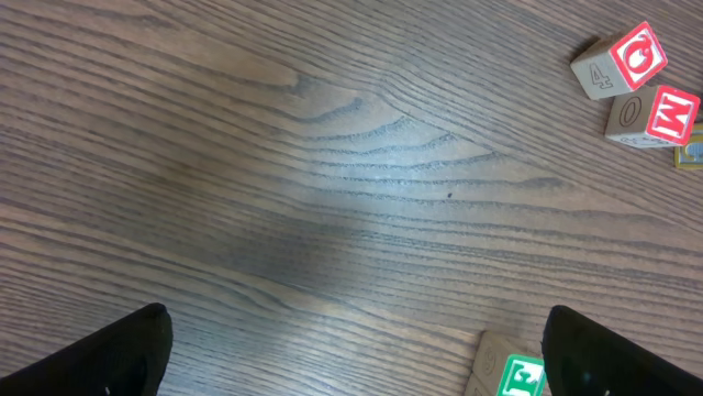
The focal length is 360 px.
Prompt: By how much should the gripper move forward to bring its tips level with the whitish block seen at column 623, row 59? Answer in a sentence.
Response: Projected onto the approach axis, the distance from the fingertips to the whitish block seen at column 623, row 59 comes to 15.0 centimeters.

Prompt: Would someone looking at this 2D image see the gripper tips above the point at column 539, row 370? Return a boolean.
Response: True.

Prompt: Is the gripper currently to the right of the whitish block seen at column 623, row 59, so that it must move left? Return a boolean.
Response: false

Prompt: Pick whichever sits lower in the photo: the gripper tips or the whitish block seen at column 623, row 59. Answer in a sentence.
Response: In the photo, the gripper tips appear lower than the whitish block seen at column 623, row 59.

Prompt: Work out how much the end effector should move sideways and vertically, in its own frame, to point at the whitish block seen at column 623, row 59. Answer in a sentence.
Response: The sideways and vertical offset from the gripper's axis to the whitish block seen at column 623, row 59 is 15.8 centimeters to the right and 5.5 centimeters up.

